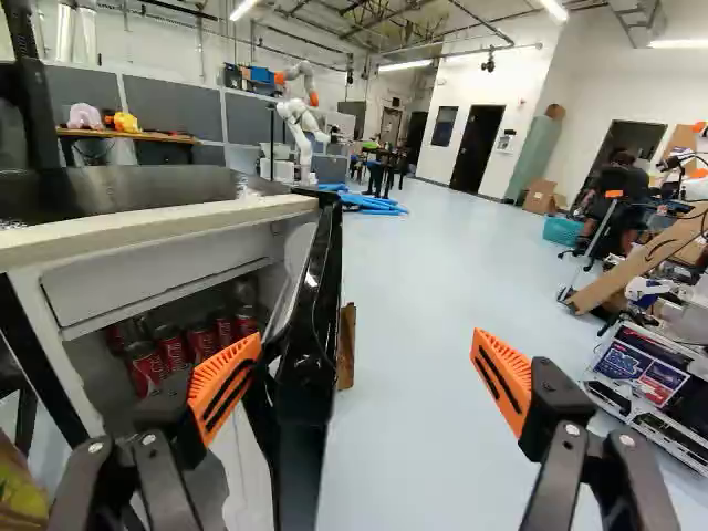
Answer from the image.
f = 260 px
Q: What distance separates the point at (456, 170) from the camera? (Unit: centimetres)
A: 701.5 centimetres
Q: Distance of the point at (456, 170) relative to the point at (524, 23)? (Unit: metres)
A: 3.031 metres
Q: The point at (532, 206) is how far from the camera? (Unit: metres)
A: 5.717 metres
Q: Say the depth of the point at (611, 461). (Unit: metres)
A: 0.098 metres
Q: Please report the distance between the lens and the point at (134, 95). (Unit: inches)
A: 88.6 inches
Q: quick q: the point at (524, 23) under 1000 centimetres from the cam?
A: Yes
